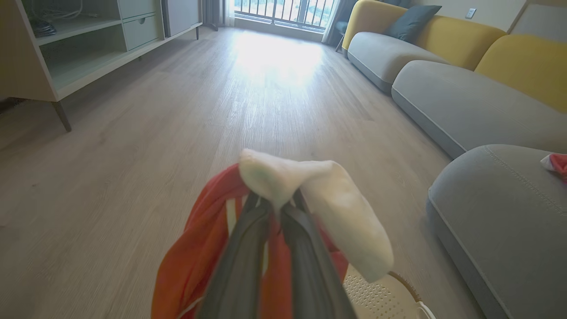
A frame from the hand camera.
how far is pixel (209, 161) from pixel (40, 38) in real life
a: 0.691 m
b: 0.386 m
a
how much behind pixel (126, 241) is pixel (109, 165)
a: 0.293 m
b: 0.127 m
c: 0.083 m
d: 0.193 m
d
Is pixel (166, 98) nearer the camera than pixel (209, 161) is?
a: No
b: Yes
a
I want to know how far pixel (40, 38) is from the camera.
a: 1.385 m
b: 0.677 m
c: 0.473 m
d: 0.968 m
b
